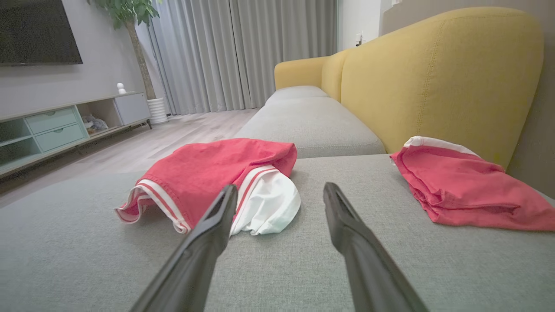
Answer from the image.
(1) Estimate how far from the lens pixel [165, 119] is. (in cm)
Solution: 322.4 centimetres
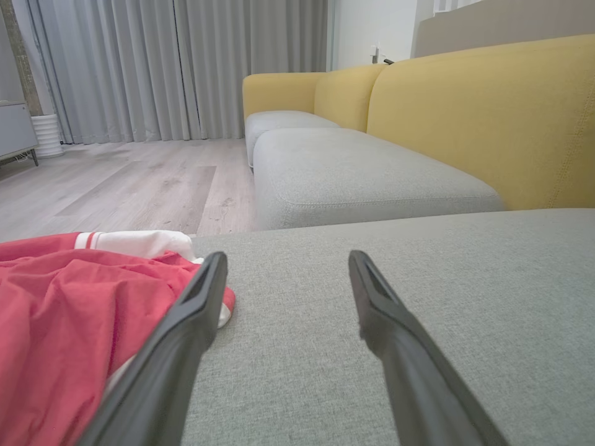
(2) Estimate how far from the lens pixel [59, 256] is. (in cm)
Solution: 22.3 centimetres
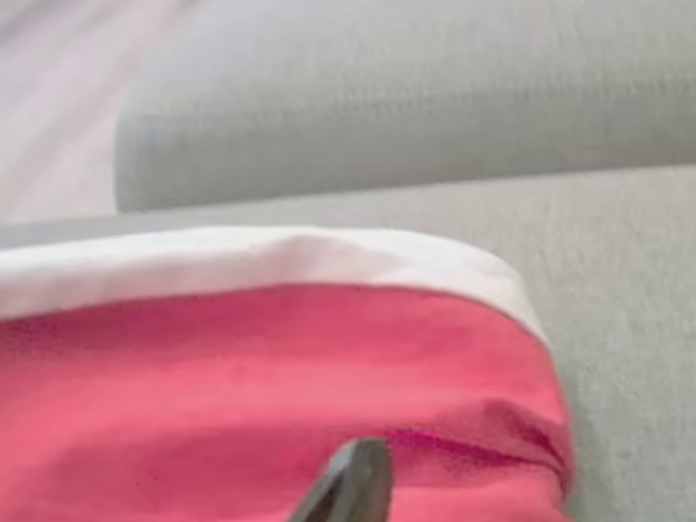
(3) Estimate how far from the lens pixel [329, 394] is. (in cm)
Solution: 17.6 centimetres
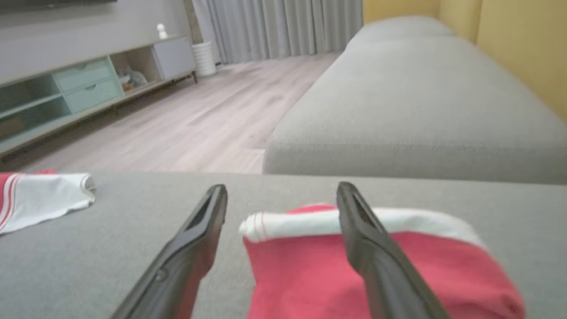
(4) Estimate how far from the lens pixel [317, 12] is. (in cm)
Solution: 330.4 centimetres
